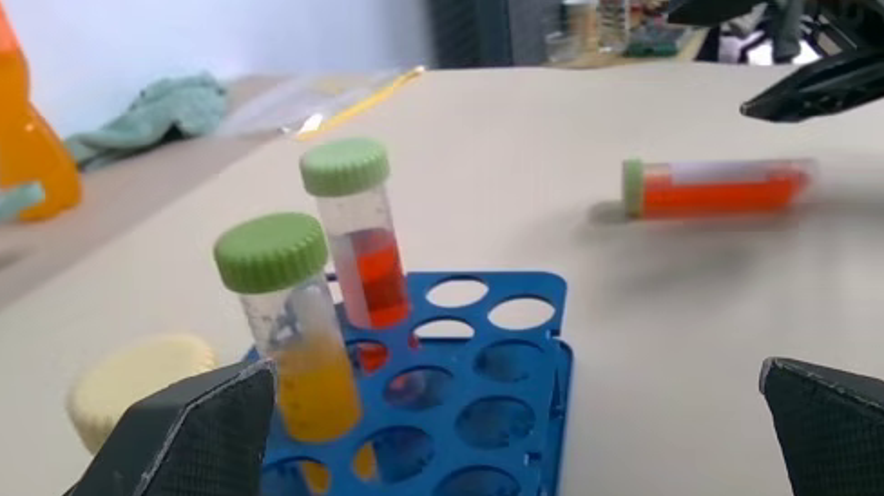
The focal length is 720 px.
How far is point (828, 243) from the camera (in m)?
0.389
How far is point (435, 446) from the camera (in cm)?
23.3
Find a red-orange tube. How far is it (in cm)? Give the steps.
Pixel: (720, 185)
Endpoints: (624, 190), (805, 190)
Size in pixels = 805 − 624 = 181 px
Real size ≈ 10.7 cm
Depth = focal length × real size / size in pixels = 720 × 10.7 / 181 = 42.6 cm
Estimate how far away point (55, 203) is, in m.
0.595
